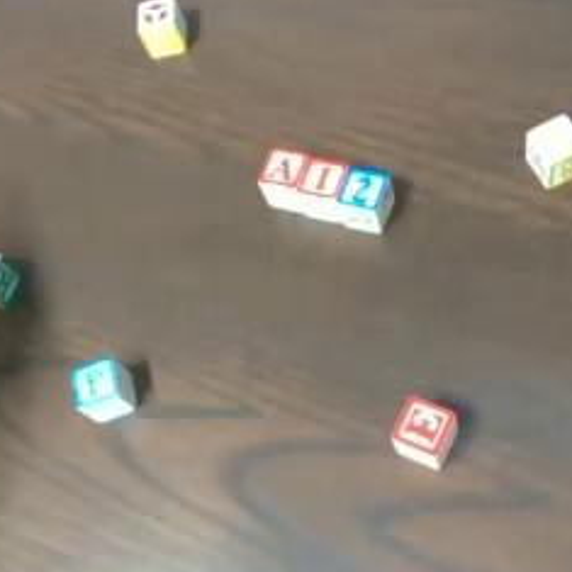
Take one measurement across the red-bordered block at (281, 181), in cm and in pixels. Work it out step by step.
True span ~ 4.2 cm
Edges: (275, 208), (290, 149)
Span in pixels = sqrt((290 - 275)**2 + (208 - 149)**2) = 61 px
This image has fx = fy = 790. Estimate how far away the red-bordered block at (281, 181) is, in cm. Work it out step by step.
Depth = focal length * true span / span in pixels = 790 * 4.2 / 61 = 54.4 cm
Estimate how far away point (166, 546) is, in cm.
50.6
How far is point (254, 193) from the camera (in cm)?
58.4
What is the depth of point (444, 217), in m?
0.547
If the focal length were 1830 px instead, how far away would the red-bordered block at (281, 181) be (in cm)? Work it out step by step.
Depth = focal length * true span / span in pixels = 1830 * 4.2 / 61 = 126.0 cm
